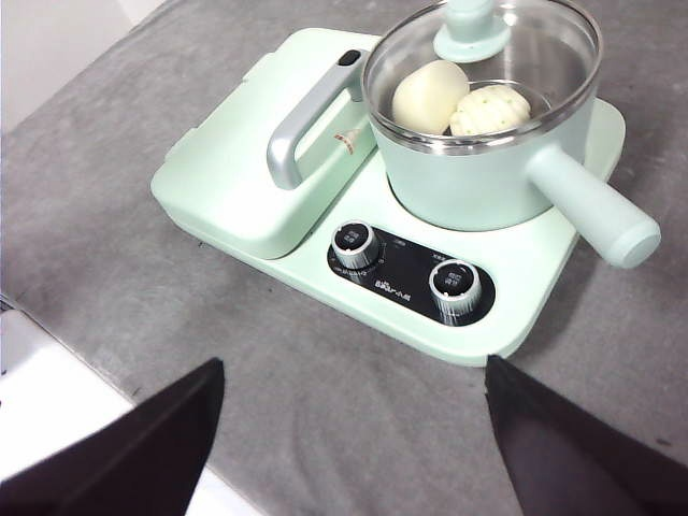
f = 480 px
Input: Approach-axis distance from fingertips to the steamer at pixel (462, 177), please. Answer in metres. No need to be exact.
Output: 0.20 metres.
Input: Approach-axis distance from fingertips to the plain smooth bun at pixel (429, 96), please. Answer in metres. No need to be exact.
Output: 0.27 metres.
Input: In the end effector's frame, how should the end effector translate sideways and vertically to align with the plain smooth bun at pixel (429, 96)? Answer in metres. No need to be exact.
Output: Right 0.06 metres / up 0.05 metres.
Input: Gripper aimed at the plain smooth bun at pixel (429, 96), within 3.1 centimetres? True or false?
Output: False.
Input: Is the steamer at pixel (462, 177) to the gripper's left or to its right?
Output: Right.
